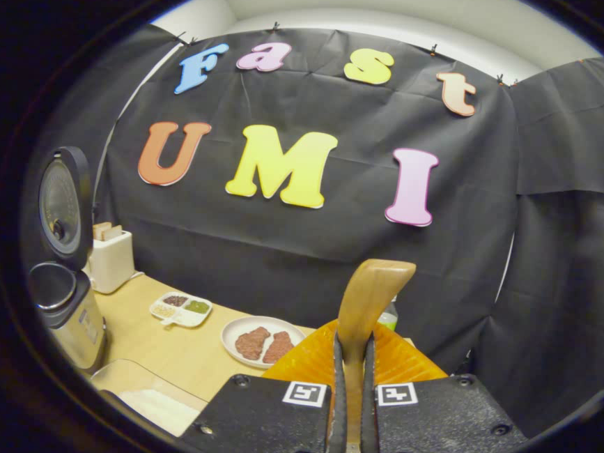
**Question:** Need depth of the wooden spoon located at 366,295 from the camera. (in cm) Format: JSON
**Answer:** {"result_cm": 10.2}

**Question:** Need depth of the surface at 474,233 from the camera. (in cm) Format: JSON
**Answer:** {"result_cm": 61.6}

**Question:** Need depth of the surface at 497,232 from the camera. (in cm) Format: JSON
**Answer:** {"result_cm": 58.6}

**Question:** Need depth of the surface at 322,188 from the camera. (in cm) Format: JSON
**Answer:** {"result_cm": 72.9}

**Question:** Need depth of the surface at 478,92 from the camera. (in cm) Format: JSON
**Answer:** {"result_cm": 59.5}

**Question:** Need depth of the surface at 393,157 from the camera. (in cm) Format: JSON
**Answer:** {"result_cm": 68.4}

